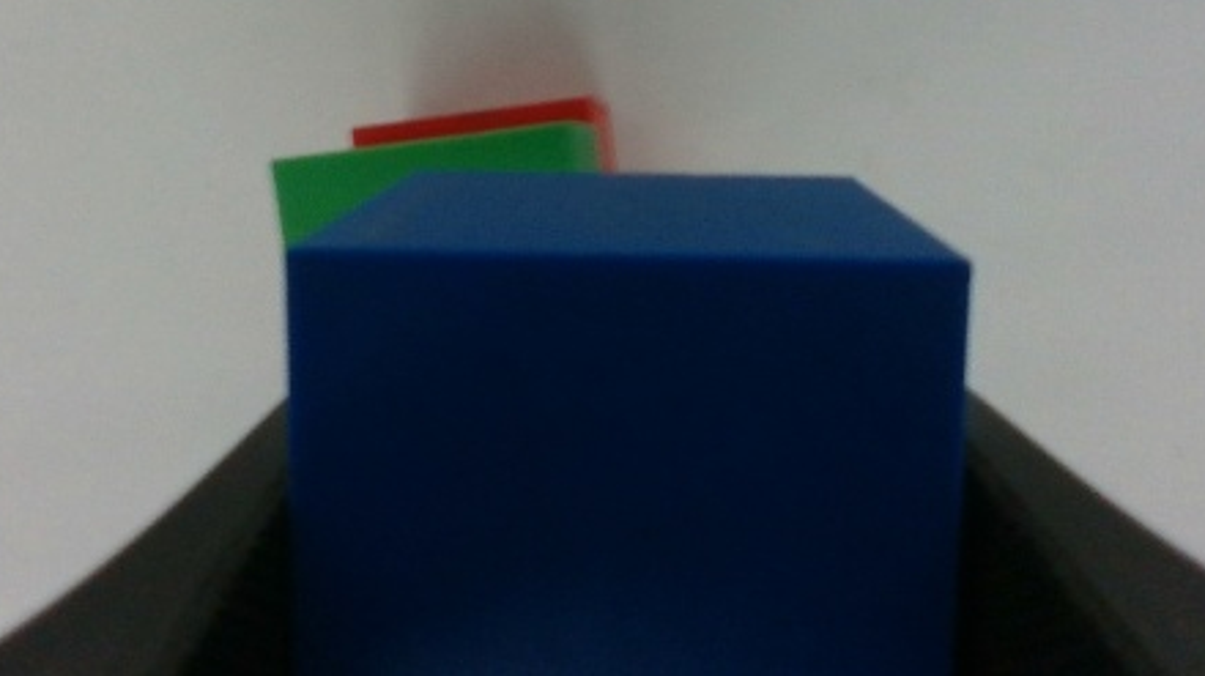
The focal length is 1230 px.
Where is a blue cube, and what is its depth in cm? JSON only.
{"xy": [628, 422], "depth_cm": 10.1}
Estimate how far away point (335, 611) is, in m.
0.102
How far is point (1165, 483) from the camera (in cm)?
27.7
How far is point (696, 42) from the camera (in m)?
0.285
